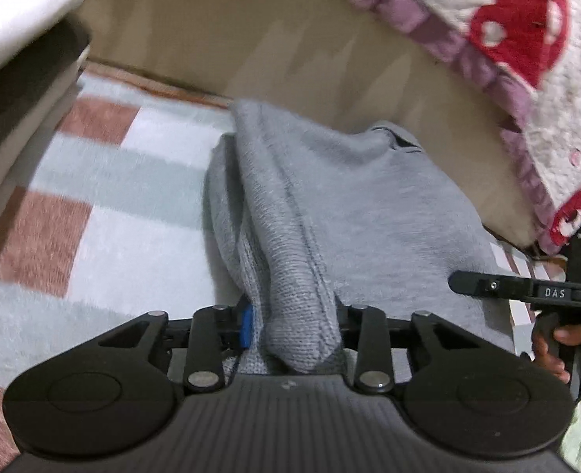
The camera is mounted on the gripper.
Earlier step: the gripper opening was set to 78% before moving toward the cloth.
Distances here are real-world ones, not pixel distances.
Q: how far is it the spot at pixel [157, 6] to the spot at pixel [372, 5]
A: 22.9 cm
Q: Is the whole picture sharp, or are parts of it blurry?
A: Parts are blurry, especially the background and the near edge of the gripper.
Q: how far between the point at pixel [244, 43] and the spot at pixel [55, 208]
A: 25.1 cm
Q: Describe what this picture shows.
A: A black gripper is at a folded piece of grey fabric lying on a checked surface, with another dark gripper at the right edge and a red and pink patterned item in the upper right corner.
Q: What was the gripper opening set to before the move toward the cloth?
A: It was set to 78%.
Q: How far is the spot at pixel [374, 145] located from the spot at pixel [284, 205]?
A: 16.5 cm
